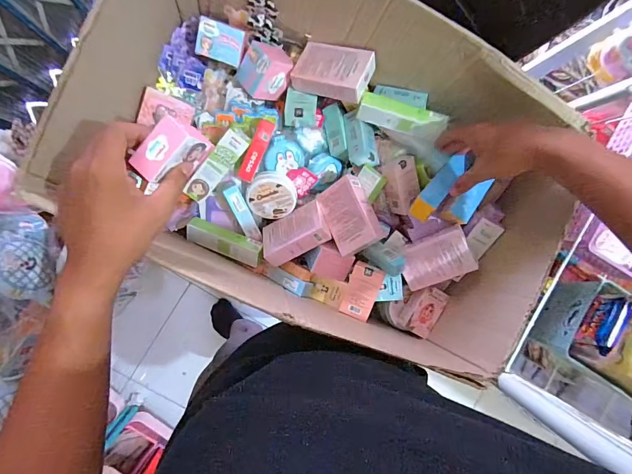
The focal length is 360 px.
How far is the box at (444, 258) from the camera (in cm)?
55.7
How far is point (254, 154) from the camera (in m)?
0.535
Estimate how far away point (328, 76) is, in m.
0.513
